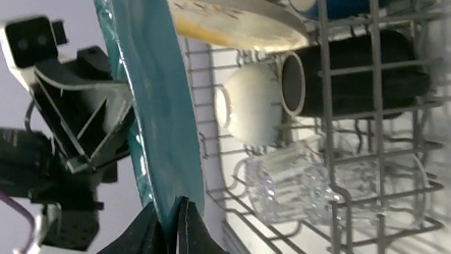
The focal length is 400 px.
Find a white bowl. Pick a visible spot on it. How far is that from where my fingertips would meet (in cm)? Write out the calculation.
Where the fingertips would meet: at (170, 208), depth ≈ 14.9 cm
White bowl: at (248, 101), depth ≈ 52.7 cm
Ahead = object depth − fingertip depth = 52.7 − 14.9 = 37.8 cm
Right of the fingertips ≈ 8.9 cm
Down from the fingertips ≈ -9.3 cm
Straight-line distance = √(ahead² + right² + down²) = √(37.8² + 8.9² + (-9.3)²) = 39.9 cm
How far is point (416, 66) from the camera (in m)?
0.276
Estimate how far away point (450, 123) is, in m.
0.272
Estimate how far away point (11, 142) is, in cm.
38.2
